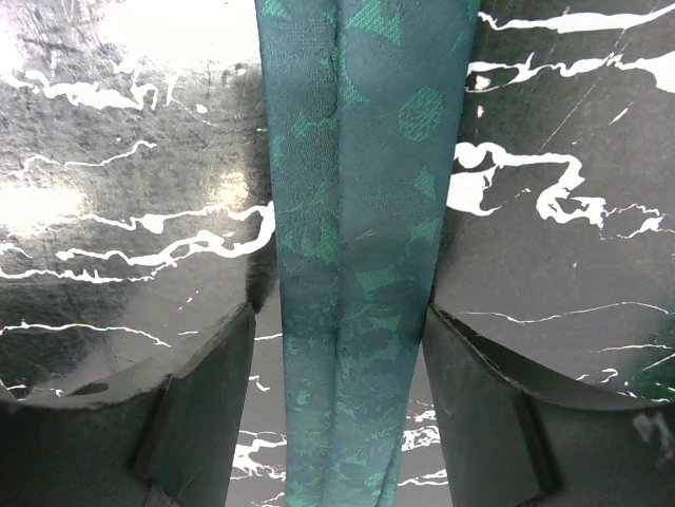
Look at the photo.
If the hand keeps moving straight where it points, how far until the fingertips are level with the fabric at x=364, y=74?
Roughly 1.2 centimetres
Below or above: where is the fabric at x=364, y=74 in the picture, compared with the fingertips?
Above
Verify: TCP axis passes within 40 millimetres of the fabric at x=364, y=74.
No
